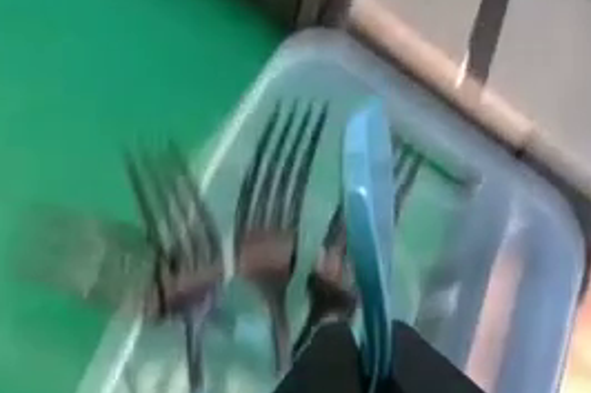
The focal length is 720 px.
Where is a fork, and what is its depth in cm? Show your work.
Location: (278, 172)
Opposite edges: (234, 229), (296, 238)
Span in the image = sqrt((296 - 234)^2 + (238 - 229)^2) = 63 px
Physical span: about 2.2 cm
Distance = focal length * physical span / span in the image = 720 * 2.2 / 63 = 25.1 cm
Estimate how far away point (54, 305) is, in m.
0.255
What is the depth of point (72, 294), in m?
0.259
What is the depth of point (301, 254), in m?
0.252
